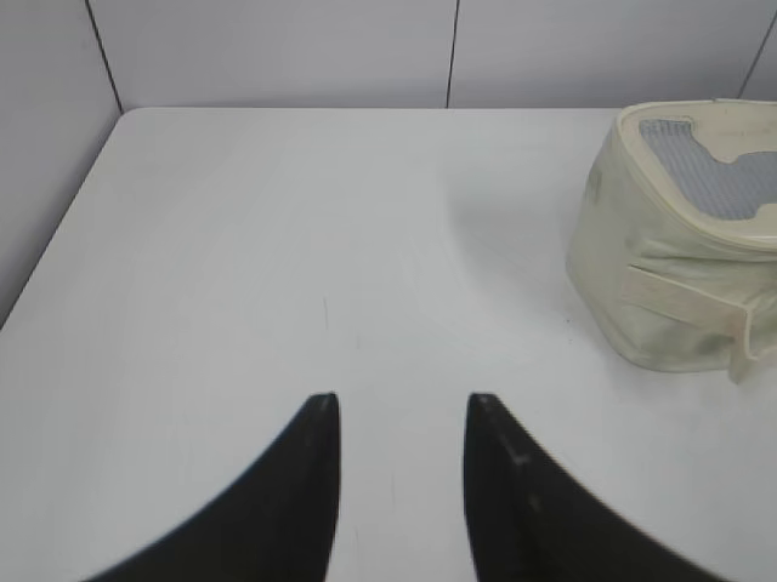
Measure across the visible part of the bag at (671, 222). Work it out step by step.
Physical size ≈ 19.3 cm
Endpoints: (671, 103), (671, 370)
Size in pixels = 370 - 103 = 267 px
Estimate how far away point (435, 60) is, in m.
0.701
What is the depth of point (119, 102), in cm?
70.1
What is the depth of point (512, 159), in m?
0.635
